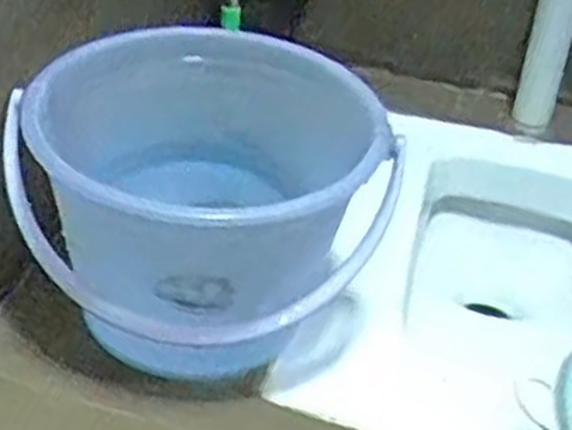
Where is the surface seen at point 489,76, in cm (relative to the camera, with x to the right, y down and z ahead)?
(27.5, -18.8, 130.8)

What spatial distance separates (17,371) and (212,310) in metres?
0.188

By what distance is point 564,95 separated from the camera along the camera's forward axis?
123.0cm

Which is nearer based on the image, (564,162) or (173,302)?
(173,302)

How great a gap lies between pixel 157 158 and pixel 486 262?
533mm

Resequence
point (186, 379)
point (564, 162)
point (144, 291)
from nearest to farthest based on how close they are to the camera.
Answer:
point (144, 291)
point (186, 379)
point (564, 162)

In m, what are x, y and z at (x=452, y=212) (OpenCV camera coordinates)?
(0.208, -0.004, 1.212)

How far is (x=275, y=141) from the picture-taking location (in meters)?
0.887

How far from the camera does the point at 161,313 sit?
2.587 ft

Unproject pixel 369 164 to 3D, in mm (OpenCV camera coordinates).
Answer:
(71, -44, 819)

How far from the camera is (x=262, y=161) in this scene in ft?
2.912

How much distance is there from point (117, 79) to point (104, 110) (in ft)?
0.104

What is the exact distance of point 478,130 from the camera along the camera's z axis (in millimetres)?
1185

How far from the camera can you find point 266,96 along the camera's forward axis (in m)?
0.883

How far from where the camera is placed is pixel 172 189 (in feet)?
2.808

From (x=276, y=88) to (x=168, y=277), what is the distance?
0.229 meters

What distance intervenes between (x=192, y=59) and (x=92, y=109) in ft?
0.367

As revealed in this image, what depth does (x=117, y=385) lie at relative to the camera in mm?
841

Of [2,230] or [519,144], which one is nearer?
[2,230]

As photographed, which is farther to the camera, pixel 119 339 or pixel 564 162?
pixel 564 162

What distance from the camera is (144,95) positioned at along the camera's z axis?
0.867 metres

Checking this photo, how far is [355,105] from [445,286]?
455 mm

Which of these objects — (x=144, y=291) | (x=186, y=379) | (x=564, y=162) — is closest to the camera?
(x=144, y=291)
